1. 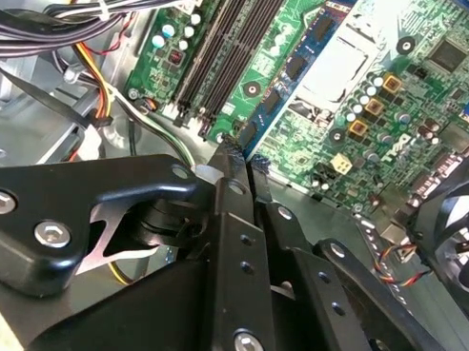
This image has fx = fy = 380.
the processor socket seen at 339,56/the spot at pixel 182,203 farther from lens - the processor socket seen at 339,56
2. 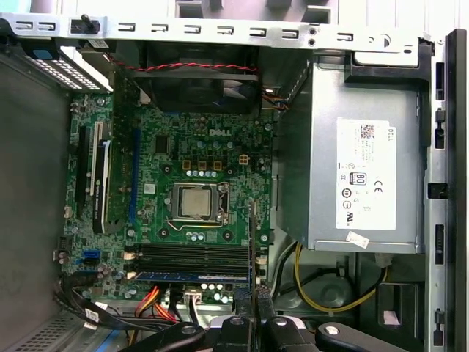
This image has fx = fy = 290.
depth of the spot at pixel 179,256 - 335 millimeters
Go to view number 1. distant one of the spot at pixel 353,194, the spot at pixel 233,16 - the spot at pixel 353,194
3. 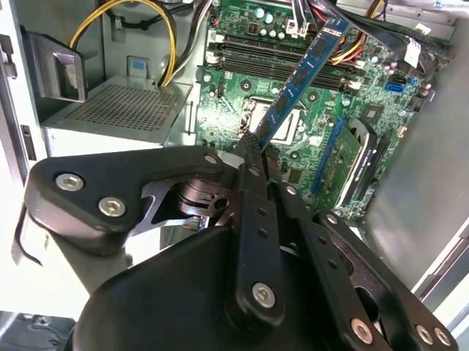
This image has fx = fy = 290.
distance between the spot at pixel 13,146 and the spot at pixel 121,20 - 176 millimeters
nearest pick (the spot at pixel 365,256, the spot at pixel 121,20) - the spot at pixel 365,256
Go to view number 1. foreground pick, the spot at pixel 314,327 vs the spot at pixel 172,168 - the spot at pixel 314,327
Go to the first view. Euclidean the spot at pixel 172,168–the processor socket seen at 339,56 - 185 millimeters
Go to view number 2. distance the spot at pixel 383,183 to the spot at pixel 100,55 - 248 millimeters
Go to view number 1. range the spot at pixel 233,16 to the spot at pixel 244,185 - 152 millimeters
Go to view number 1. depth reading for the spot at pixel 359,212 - 328 millimeters
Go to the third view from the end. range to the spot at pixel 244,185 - 132 millimeters
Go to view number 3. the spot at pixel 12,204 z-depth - 208 millimeters
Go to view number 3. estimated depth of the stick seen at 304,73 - 149 millimeters
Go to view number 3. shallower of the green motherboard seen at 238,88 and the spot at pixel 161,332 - the spot at pixel 161,332
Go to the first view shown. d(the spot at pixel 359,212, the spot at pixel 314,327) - 265 millimeters
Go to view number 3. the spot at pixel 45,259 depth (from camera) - 72 millimeters
